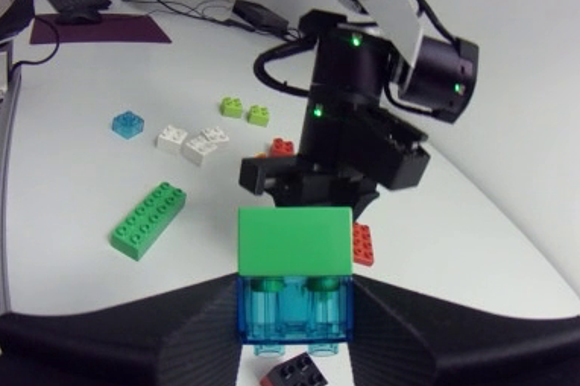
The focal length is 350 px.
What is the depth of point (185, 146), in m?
0.423
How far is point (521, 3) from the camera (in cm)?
59.8
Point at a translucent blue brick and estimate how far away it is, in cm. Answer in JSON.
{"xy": [290, 306], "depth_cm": 9.0}
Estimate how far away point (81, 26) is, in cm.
65.0
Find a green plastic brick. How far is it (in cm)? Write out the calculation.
Position in the image: (295, 243)
Opposite edges: (237, 241), (351, 241)
Apparent span = 351 - 237 = 114 px
True span ~ 3.1 cm
Depth = focal length * true span / apparent span = 350 * 3.1 / 114 = 9.5 cm
